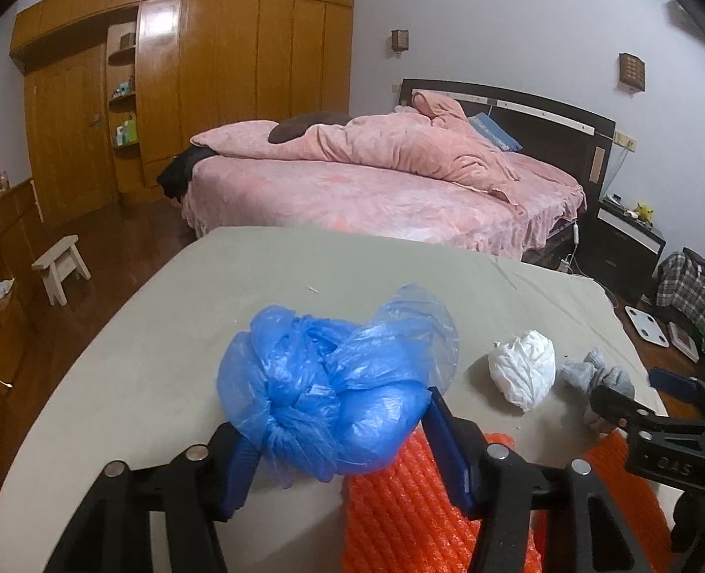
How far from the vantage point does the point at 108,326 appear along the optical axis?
0.222 metres

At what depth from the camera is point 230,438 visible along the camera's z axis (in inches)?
3.06

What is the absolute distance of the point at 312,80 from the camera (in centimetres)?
270.1

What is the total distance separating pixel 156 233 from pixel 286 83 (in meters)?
2.034

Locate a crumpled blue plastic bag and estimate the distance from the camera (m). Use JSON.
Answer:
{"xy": [337, 398], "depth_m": 0.092}

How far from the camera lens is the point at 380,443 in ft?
0.278

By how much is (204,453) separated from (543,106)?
8.091ft

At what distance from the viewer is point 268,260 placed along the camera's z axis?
0.328m

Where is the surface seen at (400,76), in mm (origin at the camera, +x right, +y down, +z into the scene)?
(475, -2110, 2454)

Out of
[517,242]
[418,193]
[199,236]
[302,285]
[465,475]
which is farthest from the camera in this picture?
[199,236]

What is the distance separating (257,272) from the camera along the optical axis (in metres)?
0.306

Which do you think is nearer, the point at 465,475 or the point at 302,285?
the point at 465,475

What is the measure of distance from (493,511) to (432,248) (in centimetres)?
34.7

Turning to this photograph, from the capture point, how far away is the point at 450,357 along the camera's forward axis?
120 mm

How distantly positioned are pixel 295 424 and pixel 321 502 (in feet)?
0.265

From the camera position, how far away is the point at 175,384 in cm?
18.1

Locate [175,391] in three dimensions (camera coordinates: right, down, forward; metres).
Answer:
(-0.125, 0.071, 0.176)

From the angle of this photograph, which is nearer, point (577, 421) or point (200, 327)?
point (577, 421)
